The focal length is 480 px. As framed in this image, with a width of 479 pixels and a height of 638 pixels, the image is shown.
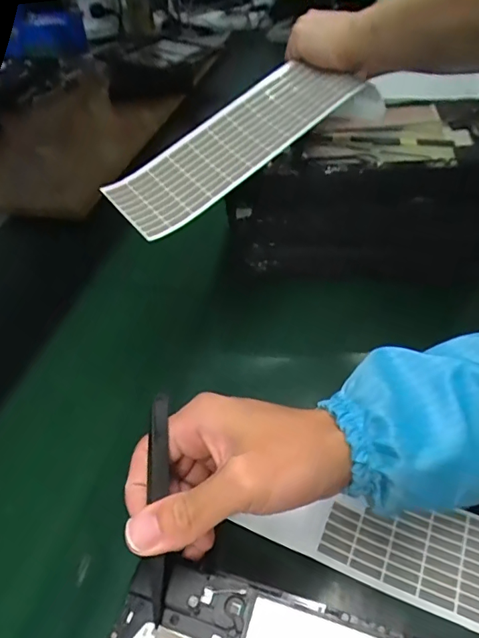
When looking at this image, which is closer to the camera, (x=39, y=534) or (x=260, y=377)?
(x=39, y=534)

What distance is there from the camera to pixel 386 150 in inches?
18.05

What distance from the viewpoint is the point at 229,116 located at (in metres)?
0.421

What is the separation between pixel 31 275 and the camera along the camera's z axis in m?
0.623

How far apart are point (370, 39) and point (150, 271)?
0.330m

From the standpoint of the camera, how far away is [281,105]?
424 mm

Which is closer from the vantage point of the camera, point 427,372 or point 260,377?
point 427,372

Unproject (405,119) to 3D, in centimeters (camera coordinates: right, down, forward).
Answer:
(17.1, -20.6, 50.0)

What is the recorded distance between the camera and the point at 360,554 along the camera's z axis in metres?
0.310

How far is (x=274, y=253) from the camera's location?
0.490 m

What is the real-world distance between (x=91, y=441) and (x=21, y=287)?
303 mm

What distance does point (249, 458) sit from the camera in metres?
0.235

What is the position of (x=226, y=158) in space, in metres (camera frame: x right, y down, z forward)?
(-0.011, -0.134, 0.405)

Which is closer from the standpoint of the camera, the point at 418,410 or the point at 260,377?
the point at 418,410

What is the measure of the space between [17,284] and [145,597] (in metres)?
0.477

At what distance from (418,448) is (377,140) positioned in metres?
0.329

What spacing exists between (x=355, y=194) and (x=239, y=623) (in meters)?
0.351

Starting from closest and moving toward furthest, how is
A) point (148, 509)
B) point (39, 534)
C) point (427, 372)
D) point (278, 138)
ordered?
point (148, 509), point (427, 372), point (39, 534), point (278, 138)

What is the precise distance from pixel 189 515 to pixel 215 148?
299 millimetres

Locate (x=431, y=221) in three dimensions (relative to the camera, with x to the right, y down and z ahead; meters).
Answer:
(0.175, -0.089, 0.440)

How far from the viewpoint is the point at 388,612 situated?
0.955 ft

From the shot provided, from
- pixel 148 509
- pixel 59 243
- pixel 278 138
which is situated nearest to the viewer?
pixel 148 509

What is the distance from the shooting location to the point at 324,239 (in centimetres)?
47.5
